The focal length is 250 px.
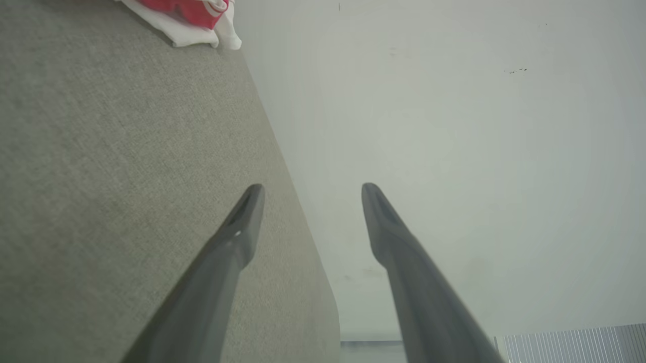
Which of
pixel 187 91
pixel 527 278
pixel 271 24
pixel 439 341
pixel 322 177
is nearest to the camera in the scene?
pixel 439 341

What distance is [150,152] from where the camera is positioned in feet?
0.58

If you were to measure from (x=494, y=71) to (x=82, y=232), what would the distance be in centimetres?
70.6

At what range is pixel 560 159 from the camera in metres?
0.63

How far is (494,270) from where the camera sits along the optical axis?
868 millimetres

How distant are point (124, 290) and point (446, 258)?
0.93 m

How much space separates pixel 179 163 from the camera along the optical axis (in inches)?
7.90

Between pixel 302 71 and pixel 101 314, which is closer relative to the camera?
pixel 101 314

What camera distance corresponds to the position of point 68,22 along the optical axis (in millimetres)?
134

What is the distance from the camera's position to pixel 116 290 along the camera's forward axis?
0.14 m

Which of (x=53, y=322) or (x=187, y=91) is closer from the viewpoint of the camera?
(x=53, y=322)

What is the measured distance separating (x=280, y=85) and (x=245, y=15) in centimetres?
15.8

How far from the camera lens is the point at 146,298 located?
6.20 inches

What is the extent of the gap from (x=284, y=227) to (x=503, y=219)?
720mm

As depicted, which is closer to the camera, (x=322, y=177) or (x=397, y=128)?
(x=397, y=128)

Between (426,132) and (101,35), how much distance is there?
62.0 centimetres

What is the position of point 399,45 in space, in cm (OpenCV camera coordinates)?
(16.7, -27.2, 52.3)

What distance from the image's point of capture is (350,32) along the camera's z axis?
0.52 m

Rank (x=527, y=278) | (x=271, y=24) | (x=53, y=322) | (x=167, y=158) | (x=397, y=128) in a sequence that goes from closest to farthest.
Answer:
(x=53, y=322)
(x=167, y=158)
(x=271, y=24)
(x=397, y=128)
(x=527, y=278)

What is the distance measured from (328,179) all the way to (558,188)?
2.171ft

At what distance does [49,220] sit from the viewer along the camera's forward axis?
0.379 feet

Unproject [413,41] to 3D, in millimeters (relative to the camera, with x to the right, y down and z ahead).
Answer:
(195, -278, 518)

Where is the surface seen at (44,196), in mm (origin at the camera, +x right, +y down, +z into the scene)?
(-138, 12, 115)
